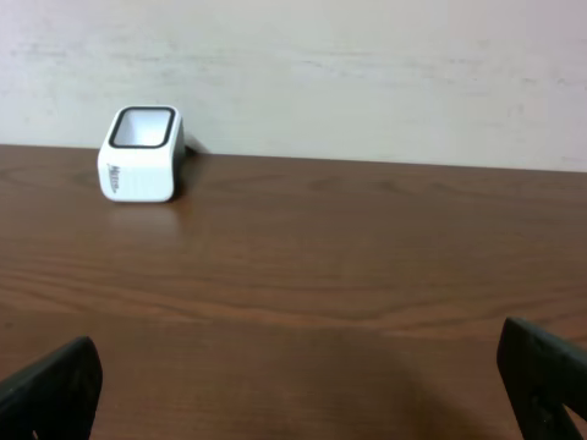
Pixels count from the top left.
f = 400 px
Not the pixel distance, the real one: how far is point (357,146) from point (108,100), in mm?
About 381 mm
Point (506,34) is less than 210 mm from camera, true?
No
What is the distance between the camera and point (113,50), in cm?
About 55.2 cm
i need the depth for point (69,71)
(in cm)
About 57.0 cm
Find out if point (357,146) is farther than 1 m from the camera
No
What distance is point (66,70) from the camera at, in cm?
About 56.9 cm
